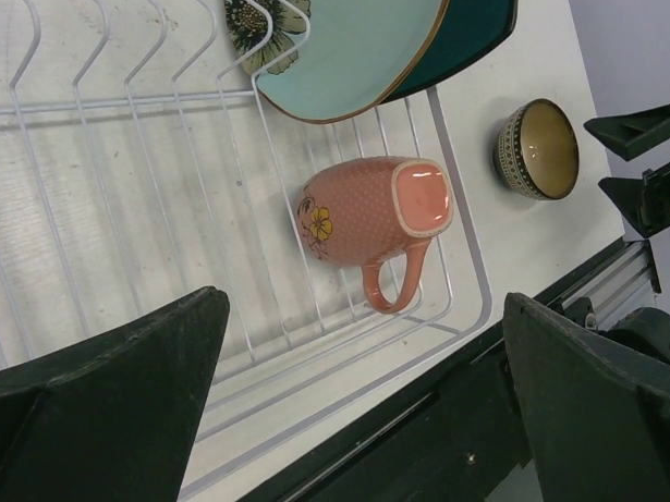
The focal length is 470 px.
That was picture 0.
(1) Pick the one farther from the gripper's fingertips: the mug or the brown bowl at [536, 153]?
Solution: the brown bowl
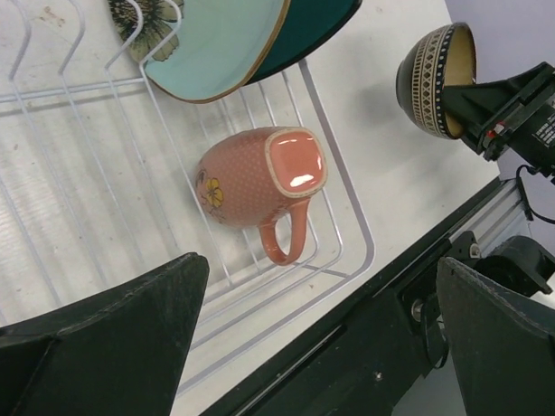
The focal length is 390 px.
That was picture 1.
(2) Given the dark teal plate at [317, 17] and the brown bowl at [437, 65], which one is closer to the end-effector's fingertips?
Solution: the dark teal plate
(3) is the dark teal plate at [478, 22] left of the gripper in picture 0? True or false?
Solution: false
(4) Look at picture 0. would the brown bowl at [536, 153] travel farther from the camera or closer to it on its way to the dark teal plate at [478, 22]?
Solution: closer
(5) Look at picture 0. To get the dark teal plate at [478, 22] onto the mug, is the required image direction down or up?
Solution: down
